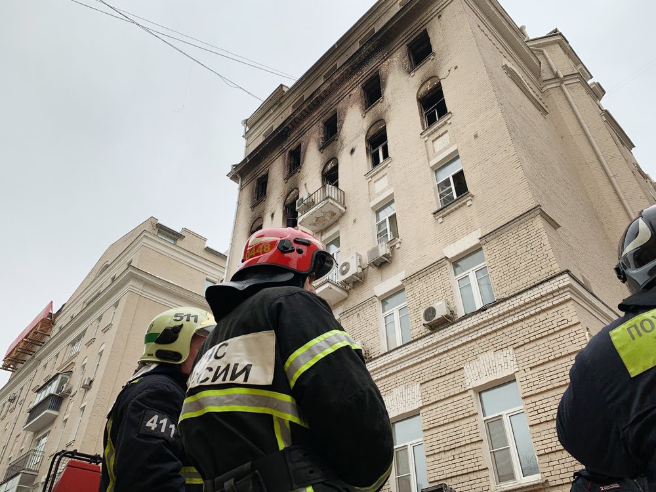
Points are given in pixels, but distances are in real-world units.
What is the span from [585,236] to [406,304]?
187 inches

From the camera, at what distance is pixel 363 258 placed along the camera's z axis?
13.0m

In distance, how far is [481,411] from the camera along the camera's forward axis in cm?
864

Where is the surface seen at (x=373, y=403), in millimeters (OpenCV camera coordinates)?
(194, 667, 2012)

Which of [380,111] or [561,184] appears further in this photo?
[380,111]

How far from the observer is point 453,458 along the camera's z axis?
8484 mm

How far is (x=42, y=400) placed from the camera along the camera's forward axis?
82.0 feet

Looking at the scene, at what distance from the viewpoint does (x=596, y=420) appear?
2.51m

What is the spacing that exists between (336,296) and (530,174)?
224 inches

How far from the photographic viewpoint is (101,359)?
23844 millimetres

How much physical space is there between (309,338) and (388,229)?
1114 cm

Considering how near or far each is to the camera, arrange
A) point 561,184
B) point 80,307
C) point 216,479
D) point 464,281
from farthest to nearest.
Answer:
1. point 80,307
2. point 561,184
3. point 464,281
4. point 216,479

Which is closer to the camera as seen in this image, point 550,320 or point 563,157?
point 550,320

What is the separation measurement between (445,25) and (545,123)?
14.7ft

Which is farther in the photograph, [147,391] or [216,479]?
[147,391]

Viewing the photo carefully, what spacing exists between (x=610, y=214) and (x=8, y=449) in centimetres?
3485

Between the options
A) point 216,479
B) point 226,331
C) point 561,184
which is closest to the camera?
point 216,479

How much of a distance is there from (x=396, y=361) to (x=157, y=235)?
23.5 meters

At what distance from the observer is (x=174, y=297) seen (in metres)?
28.0

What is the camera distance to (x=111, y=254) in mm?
33594

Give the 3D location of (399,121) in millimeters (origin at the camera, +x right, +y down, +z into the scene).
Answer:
(2209, -3858, 14703)

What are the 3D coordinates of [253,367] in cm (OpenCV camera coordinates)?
(-34, 56, 216)

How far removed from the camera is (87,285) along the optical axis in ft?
110
